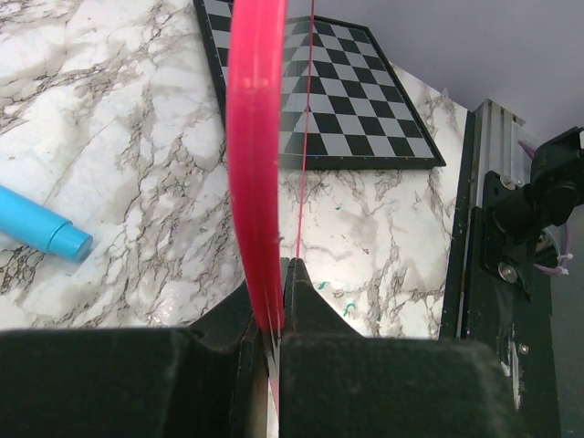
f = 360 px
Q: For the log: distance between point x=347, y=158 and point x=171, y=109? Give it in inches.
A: 8.6
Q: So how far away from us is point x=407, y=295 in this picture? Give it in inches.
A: 15.8
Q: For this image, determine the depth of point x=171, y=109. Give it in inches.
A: 16.2
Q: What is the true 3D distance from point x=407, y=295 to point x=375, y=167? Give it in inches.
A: 6.8
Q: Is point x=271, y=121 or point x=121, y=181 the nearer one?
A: point x=271, y=121
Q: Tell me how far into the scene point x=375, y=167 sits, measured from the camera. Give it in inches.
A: 18.7
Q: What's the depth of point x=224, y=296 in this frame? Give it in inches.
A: 12.8
